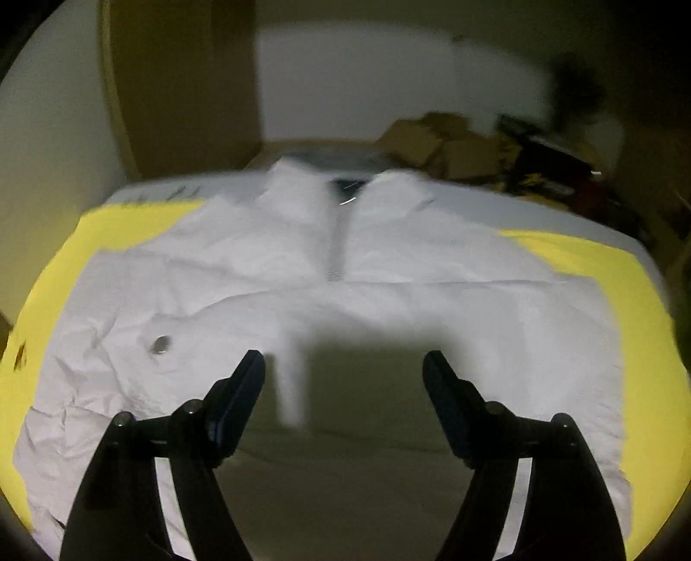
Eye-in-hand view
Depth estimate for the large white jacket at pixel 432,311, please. The z-distance from the camera to the large white jacket at pixel 432,311 is 165 millimetres.
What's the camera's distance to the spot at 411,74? In camera coordinates, the spot at 411,74 has a depth of 1078 millimetres.
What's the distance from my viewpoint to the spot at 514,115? The distance between the lens and the spot at 514,115 is 1022 millimetres.
